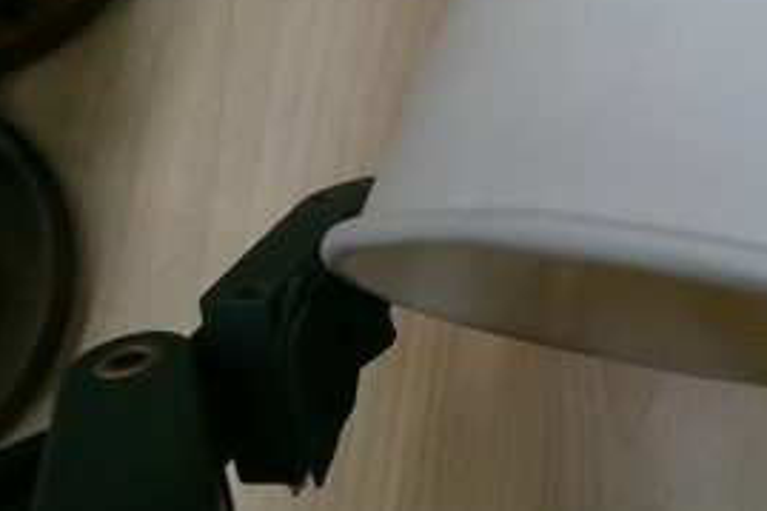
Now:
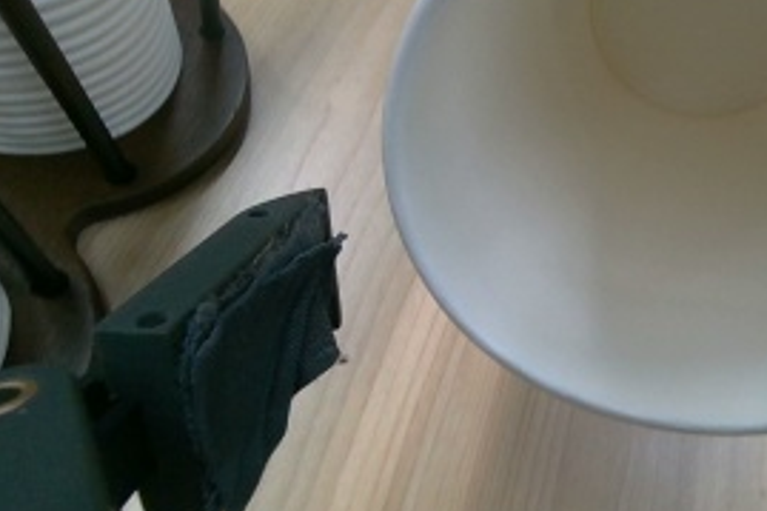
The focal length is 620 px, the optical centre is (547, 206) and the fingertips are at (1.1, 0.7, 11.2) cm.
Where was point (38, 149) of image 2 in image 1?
out of view
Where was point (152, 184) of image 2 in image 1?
[53, 11]
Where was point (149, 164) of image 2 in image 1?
out of view
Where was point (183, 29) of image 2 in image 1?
out of view
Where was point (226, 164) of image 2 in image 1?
out of view
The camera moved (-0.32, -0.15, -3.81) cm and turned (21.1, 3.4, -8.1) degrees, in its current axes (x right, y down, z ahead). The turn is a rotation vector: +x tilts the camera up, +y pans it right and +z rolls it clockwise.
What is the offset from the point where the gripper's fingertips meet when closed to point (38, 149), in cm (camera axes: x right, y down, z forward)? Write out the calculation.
In image 1: out of view, so can't triangulate
Depth by eye ≈ 18.2 cm
Right of the camera ≈ -15.1 cm
Down from the camera ≈ -1.7 cm
Offset = (right, down, depth) − fingertips = (-15.1, -1.7, 18.2) − (1.1, 0.7, 11.2) = (-16.2, -2.4, 7.0) cm
Between the fingers? no
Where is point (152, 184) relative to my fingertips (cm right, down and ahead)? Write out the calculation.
In image 1: (53, 11)
Lens distortion: small
With the camera's turn undone = (53, 11) rotated by (-21.1, -3.4, 8.1) degrees = (42, 173)
Disparity in x = 42 − 152 = -110 px
Pixels from centre = 42 − 547 = -505 px
Depth = (focal length × move right − pixels from centre × move ahead) / disparity = (620 × (-0.32) − (-505) × (-3.81)) / (-110) = (-198.4 − 1924.05) / (-110) = -2122.45 / (-110) = 19.3 cm
Right of the camera = (x − centre x) × depth / focal length = (152 − 547) × 19.3 / 620 = -12.3 cm
Down from the camera = (y − centre y) × depth / focal length = (184 − 206) × 19.3 / 620 = -0.7 cm
Offset = (right, down, depth) − fingertips = (-12.3, -0.7, 19.3) − (1.1, 0.7, 11.2) = (-13.4, -1.4, 8.1) cm
Between the fingers? no
